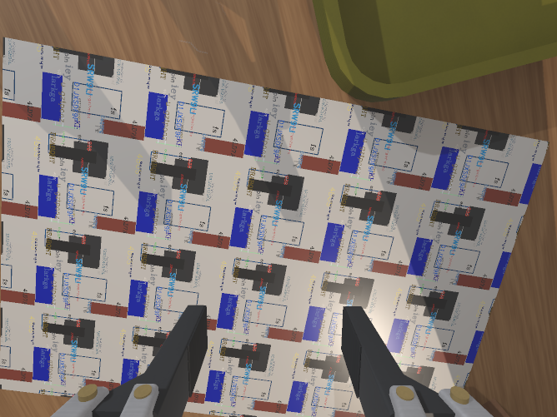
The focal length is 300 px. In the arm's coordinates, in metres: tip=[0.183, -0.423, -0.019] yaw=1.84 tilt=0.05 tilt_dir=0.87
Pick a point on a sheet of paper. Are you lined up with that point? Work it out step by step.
Sheet of paper: pixel (240, 232)
Going straight down, the gripper lands at: (272, 276)
Error right in the picture ~ -0.019 m
Error up in the picture ~ 0.028 m
Picture right, in the arm's axes = (cos(yaw), sin(yaw)) = (cos(1.84), sin(1.84)) = (-0.266, 0.964)
Picture up, in the arm's axes = (-sin(yaw), cos(yaw)) = (-0.964, -0.266)
Move = error right * picture right + error up * picture up = -0.019 * (-0.266, 0.964) + 0.028 * (-0.964, -0.266) = (-0.022, -0.026) m
Goal = tip + move = (0.183, -0.423) + (-0.022, -0.026) = (0.161, -0.449) m
Distance to move = sqrt((-0.022)**2 + (-0.026)**2) = 0.034 m
Lined up (within 0.02 m)? 0.034 >= 0.02, so no
